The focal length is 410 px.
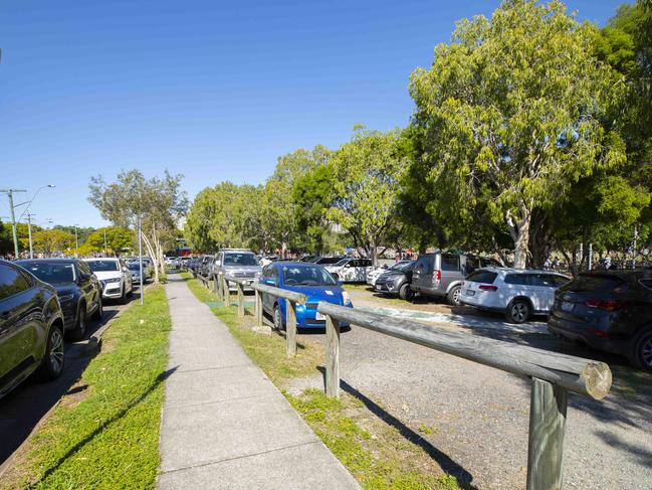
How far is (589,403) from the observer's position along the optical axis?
16.1 ft

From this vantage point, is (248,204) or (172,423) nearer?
(172,423)

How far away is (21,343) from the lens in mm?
4551

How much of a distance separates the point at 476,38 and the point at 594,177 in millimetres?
6061

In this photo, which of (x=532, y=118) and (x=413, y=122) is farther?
(x=413, y=122)

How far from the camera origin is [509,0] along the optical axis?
13.1m

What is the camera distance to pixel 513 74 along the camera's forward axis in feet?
40.0

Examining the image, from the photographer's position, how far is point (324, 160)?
39.9 m

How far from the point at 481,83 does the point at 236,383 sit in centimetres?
1230

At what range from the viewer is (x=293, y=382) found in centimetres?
539

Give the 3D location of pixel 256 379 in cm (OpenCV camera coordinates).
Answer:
(-89, 173, 528)

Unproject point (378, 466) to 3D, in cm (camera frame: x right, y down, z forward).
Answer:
(42, 180, 334)

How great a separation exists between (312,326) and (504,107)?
9292 mm

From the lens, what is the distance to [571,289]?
293 inches

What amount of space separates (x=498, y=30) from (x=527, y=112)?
318 cm

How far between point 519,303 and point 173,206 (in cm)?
2164

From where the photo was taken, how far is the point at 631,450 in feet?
12.3

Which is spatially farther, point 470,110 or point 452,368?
point 470,110

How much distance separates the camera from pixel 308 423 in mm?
4109

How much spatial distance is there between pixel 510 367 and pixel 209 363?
471 centimetres

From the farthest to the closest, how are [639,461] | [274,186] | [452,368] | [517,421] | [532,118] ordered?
[274,186], [532,118], [452,368], [517,421], [639,461]

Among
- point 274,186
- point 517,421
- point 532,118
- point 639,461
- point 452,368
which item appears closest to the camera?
point 639,461

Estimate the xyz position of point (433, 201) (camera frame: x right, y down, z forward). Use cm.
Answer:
(454, -182, 1733)
